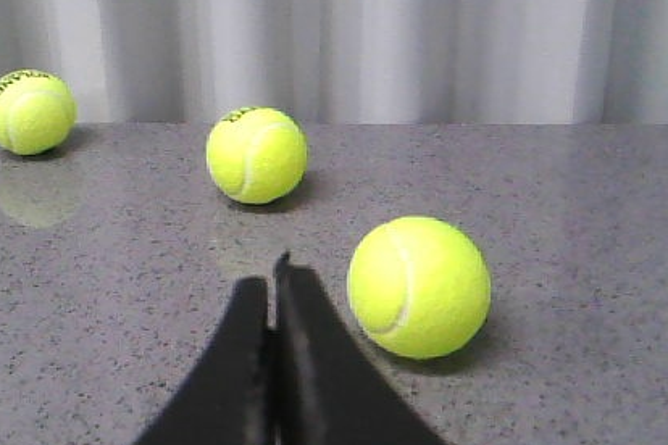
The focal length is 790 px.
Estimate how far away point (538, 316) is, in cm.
41.7
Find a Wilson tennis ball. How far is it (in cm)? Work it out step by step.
Location: (417, 276)
Endpoints: (347, 287), (489, 287)
Size in the image = 489 - 347 = 142 px
Physical size ≈ 6.6 cm
Distance from the camera = focal length · physical size / size in the image = 790 · 6.6 / 142 = 36.7 cm
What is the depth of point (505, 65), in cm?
69.0
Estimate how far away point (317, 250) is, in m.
0.486
